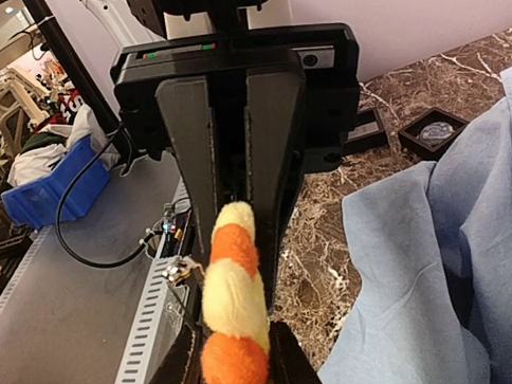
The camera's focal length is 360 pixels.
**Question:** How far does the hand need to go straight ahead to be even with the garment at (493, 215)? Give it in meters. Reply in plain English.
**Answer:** The axial distance from the jaws to the garment at (493, 215) is 0.087 m.

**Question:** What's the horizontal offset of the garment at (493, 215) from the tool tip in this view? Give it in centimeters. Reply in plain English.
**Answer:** For the fingers to line up with the garment at (493, 215), the hand should shift 15.8 cm right.

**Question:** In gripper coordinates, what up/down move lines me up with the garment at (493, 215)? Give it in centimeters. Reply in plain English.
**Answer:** The TCP, moving up or down in the gripper's frame to center on the garment at (493, 215), needs to go 2.6 cm down.

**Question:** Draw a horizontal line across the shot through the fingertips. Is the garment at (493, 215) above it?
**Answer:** Yes.

